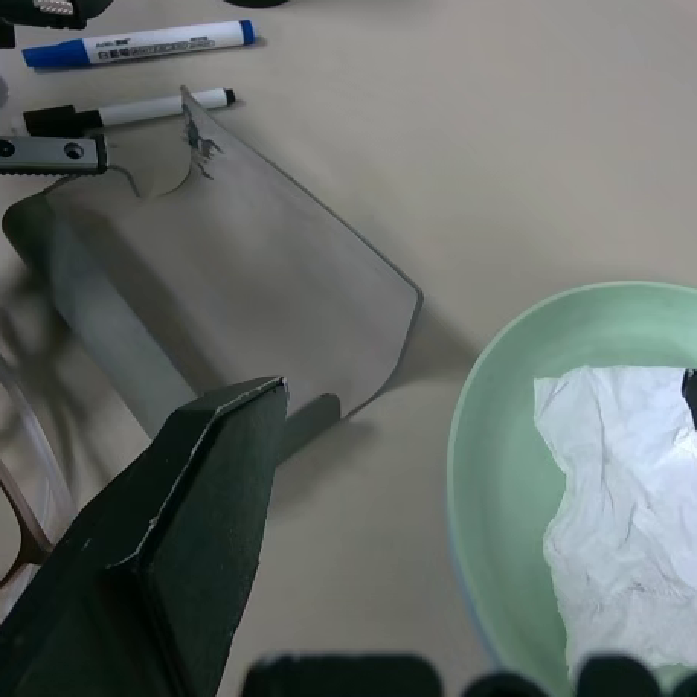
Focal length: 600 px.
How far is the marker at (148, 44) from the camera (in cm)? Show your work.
Real size ≈ 12.6 cm
Edge pixels: (25, 58), (254, 33)
Size in the image = √((254 - 25)² + (58 - 33)²) = 230 px
Depth = focal length · real size / size in the image = 600 · 12.6 / 230 = 32.9 cm
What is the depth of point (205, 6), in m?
0.388
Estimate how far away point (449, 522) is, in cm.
19.7
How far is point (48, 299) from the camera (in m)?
0.249
